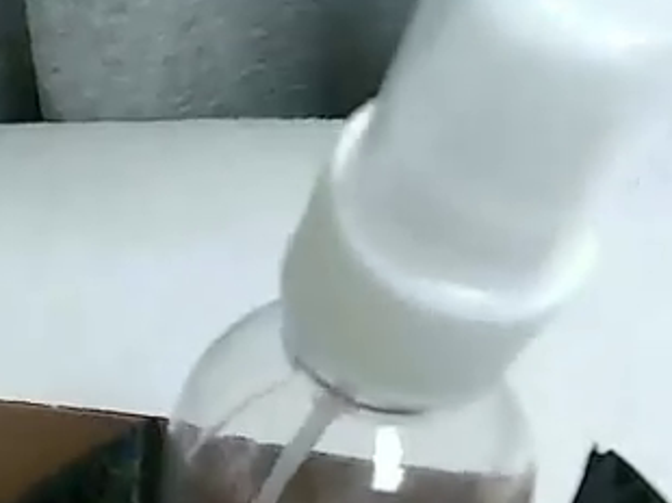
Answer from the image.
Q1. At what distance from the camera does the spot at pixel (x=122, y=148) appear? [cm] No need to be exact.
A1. 32 cm.

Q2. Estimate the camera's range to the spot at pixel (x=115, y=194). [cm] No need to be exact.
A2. 31 cm.

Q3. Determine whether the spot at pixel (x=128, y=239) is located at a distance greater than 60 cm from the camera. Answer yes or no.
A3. No.

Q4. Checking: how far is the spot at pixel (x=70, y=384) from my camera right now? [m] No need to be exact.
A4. 0.25 m.

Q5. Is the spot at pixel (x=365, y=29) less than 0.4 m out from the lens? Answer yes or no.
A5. Yes.

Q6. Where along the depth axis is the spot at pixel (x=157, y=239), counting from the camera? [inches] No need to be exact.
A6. 11 in.

